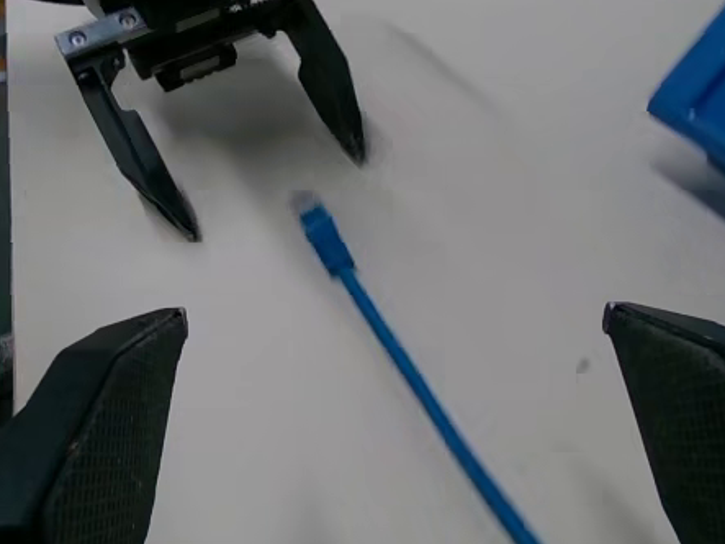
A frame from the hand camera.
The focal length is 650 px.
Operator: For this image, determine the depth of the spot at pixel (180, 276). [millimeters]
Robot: Maybe 235 mm.
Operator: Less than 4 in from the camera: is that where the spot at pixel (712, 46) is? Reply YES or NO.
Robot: NO
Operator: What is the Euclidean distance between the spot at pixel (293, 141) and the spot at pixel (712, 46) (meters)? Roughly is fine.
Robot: I'd say 0.16 m.
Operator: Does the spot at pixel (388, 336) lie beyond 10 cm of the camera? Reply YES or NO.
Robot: YES
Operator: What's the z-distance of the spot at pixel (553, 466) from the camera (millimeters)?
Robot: Depth: 178 mm.
